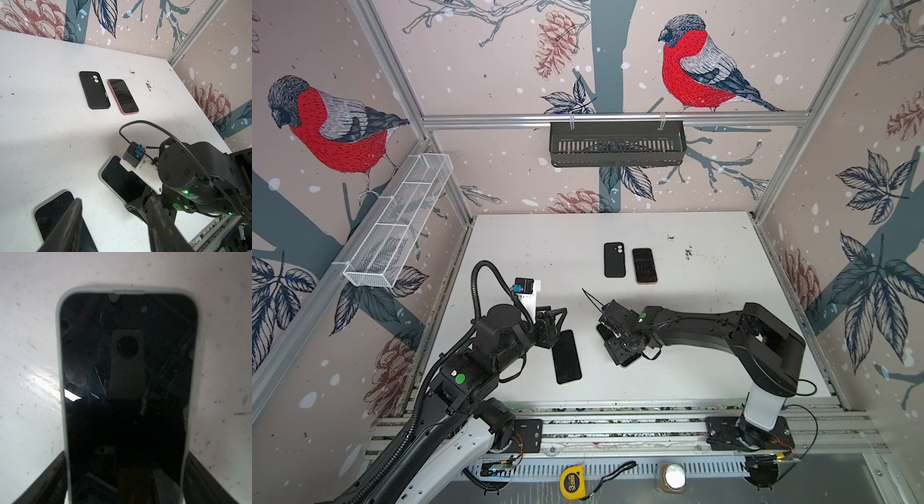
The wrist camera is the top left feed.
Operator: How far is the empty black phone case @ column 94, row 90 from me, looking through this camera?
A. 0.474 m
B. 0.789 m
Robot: A
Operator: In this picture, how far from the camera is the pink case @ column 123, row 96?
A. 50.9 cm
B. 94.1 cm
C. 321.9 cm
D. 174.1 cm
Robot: A
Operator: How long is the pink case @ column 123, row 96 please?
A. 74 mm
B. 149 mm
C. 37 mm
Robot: B
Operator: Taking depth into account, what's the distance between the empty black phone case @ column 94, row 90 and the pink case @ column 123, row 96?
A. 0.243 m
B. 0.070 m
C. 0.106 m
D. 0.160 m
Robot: C
